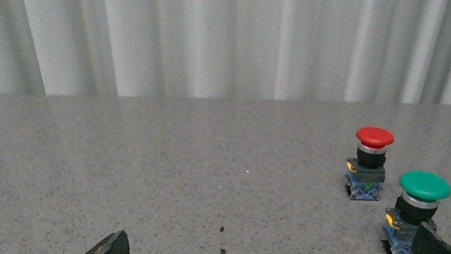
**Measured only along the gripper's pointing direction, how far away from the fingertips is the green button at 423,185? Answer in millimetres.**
Approx. 151 millimeters

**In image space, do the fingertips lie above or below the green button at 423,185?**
Below

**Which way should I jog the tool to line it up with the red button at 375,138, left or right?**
Right

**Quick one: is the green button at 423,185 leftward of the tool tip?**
No

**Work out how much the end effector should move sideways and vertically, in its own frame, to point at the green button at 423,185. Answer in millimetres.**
Right 144 millimeters, down 80 millimeters

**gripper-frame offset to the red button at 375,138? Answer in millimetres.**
Right 139 millimeters, down 82 millimeters, forward 244 millimeters

